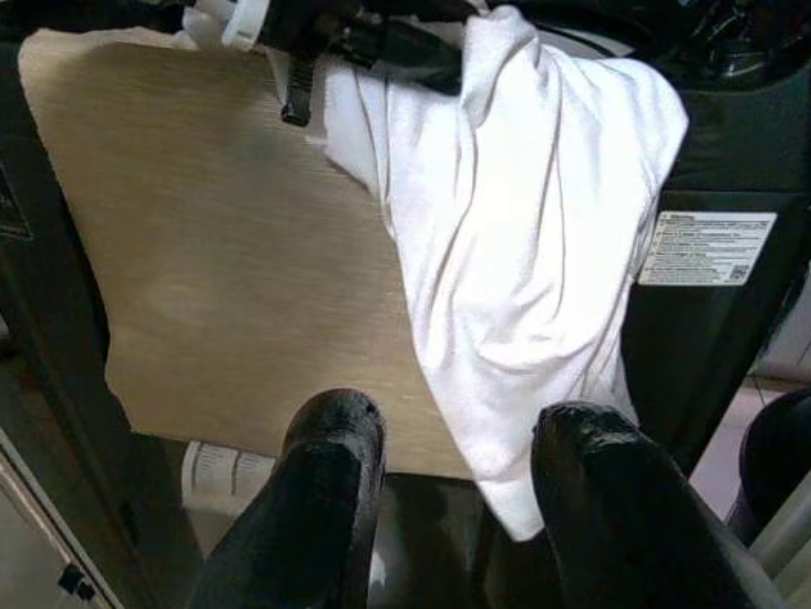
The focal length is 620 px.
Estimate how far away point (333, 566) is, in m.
0.061
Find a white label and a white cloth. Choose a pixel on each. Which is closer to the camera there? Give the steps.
White label: pixel (702, 249), depth ≈ 33.3 cm
White cloth: pixel (514, 187), depth ≈ 29.6 cm
Compare the depths: 29.6 < 33.3
Closer: white cloth
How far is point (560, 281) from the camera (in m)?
0.302
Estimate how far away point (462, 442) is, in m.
0.349
